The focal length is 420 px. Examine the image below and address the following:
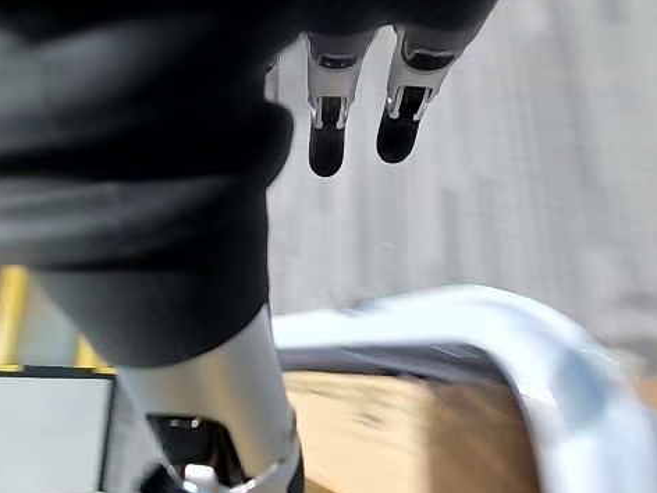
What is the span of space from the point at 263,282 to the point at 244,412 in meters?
0.029

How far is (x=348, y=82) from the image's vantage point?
0.145 metres

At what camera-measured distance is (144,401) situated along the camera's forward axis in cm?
7.8

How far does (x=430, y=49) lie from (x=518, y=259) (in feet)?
1.963

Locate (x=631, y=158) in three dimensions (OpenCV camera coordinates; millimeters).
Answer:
(381, -113, 562)

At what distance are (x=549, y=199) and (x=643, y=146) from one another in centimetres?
12.4

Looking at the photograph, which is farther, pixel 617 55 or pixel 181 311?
pixel 617 55

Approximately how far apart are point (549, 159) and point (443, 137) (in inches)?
8.22

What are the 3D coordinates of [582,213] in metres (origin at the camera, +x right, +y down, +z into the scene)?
(0.340, -0.045, 0.597)

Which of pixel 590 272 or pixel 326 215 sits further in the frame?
pixel 326 215

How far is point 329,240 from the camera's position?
1.024 metres

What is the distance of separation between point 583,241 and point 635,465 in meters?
0.468

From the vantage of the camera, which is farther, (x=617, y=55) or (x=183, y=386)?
(x=617, y=55)

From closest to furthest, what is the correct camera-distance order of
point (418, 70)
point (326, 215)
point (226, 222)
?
point (226, 222) → point (418, 70) → point (326, 215)

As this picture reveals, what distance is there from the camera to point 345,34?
8.7cm

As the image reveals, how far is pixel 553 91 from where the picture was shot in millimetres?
656

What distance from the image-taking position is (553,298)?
60.9 centimetres

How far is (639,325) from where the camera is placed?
1.732ft

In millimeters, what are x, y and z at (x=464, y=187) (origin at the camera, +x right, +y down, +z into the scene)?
(233, -104, 751)

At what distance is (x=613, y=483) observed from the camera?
18.2cm

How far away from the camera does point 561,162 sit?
0.630 m

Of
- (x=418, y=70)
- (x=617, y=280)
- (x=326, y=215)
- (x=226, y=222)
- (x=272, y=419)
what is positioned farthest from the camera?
(x=326, y=215)

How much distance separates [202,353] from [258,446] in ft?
0.112
